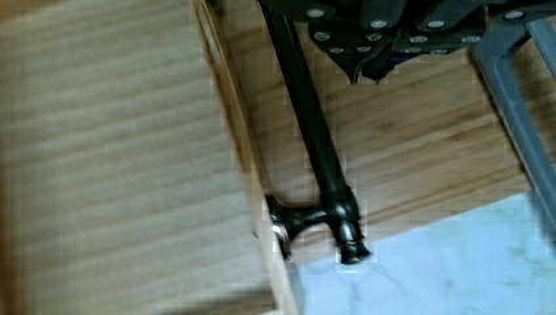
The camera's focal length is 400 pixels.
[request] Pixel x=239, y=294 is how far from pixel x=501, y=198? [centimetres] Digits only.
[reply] 24.6
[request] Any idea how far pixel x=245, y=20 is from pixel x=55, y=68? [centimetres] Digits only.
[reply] 19.2
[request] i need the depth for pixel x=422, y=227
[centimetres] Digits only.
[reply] 37.2
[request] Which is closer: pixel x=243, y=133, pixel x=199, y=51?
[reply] pixel x=243, y=133
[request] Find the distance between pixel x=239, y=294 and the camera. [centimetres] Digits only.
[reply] 35.8
